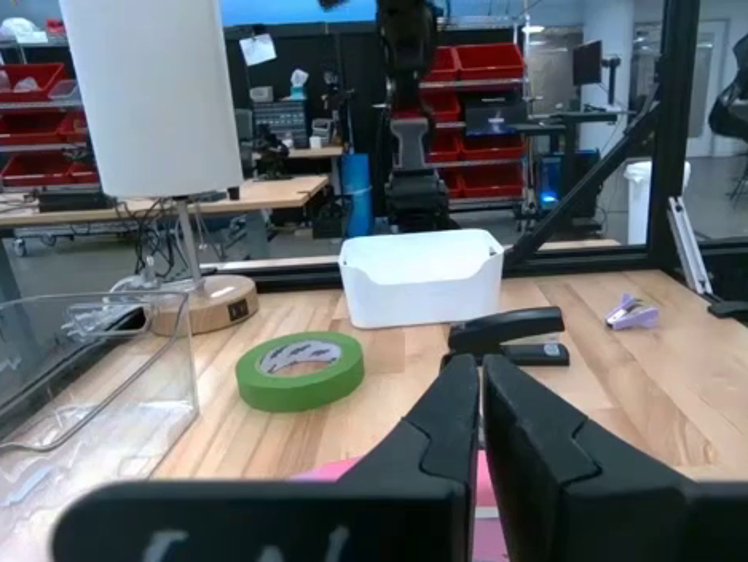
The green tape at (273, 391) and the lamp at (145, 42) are 15.0 inches apart.
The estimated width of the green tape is 4.5 inches.
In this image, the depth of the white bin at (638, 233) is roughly 33.4 inches.
